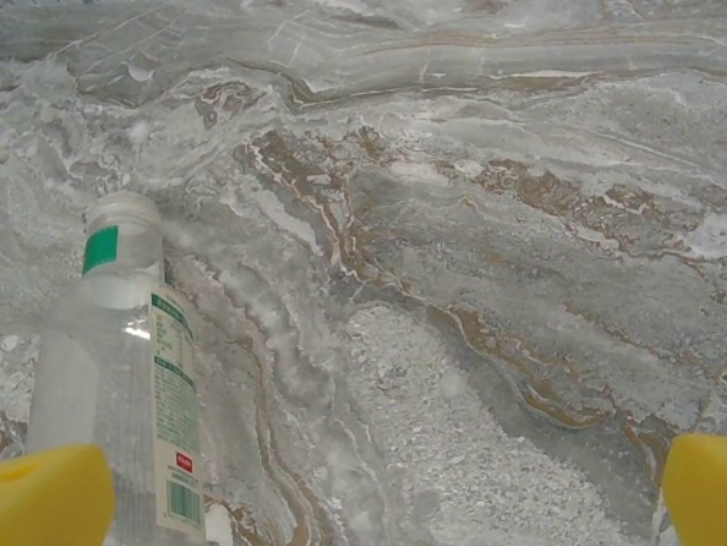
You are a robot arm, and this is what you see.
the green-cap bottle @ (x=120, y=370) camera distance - 246 millimeters
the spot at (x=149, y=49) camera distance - 472 millimeters
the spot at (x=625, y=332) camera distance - 265 millimeters
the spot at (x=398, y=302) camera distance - 299 millimeters
